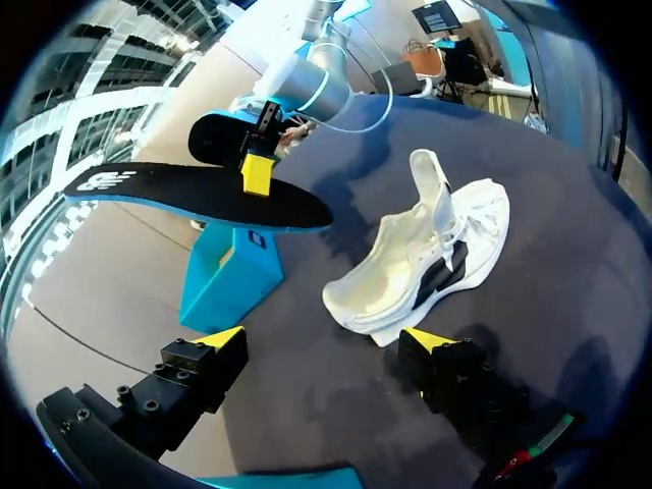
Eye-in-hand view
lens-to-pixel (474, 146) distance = 31.7 cm
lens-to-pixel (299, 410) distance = 29.3 cm
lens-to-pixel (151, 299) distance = 139.7 cm
